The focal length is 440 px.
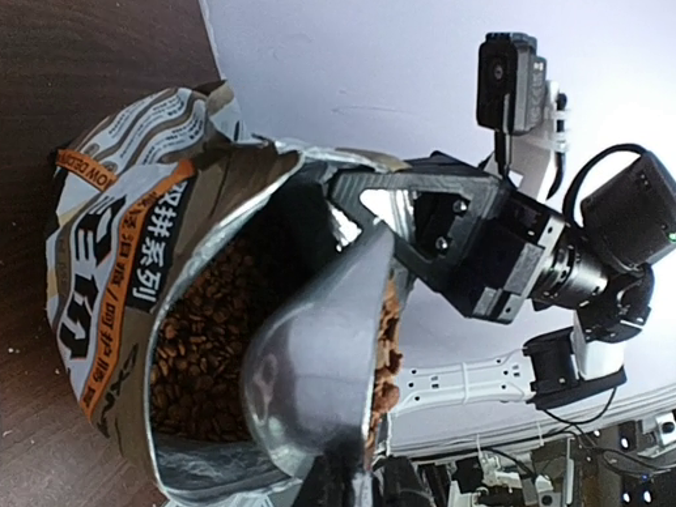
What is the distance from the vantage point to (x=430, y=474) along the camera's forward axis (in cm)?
114.2

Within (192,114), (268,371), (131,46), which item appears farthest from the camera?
(131,46)

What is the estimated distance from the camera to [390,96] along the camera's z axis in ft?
2.17

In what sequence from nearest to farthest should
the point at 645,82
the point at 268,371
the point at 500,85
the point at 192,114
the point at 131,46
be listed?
the point at 268,371
the point at 500,85
the point at 192,114
the point at 131,46
the point at 645,82

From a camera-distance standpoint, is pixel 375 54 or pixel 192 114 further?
pixel 375 54

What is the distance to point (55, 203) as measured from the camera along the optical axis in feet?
0.76

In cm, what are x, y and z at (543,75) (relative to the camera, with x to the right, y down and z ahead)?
(10.3, -9.0, 19.3)

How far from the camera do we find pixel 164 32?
0.54 metres

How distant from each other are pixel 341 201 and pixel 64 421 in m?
0.28

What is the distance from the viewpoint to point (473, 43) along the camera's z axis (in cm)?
60.7

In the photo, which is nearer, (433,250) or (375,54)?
(433,250)

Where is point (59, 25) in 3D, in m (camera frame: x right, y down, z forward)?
(-0.297, -0.238, 0.358)

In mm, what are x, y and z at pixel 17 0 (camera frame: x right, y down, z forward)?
(-319, -245, 305)

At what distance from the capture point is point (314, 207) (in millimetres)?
212

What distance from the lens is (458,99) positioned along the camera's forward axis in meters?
0.63

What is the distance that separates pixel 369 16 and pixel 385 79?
0.366ft

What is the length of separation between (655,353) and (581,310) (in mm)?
524

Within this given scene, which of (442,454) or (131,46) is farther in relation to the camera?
(442,454)

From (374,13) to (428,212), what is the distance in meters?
0.55

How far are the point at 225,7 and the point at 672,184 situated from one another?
759mm

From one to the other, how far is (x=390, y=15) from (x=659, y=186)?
563 millimetres

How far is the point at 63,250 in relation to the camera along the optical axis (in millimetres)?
196

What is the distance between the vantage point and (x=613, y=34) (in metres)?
0.54
